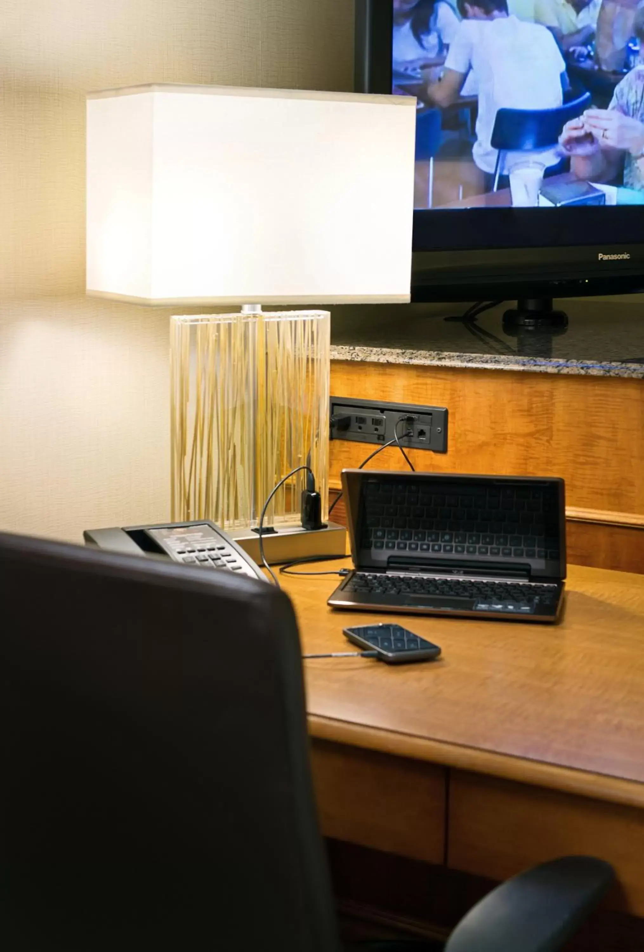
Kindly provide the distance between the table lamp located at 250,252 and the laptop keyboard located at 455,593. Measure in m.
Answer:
0.5 meters
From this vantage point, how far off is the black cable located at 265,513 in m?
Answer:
2.3 meters
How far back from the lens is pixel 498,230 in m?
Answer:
2.7 meters
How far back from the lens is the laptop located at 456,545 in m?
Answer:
2.2 meters
